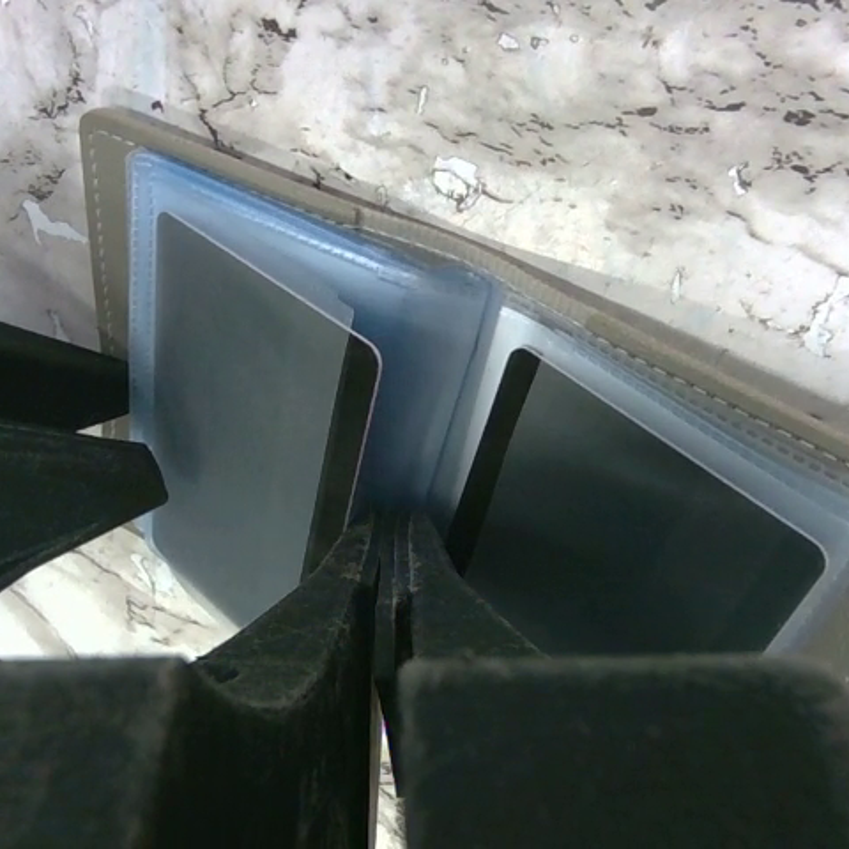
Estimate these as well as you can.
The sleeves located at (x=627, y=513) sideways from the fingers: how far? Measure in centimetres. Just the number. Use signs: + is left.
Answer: -3.9
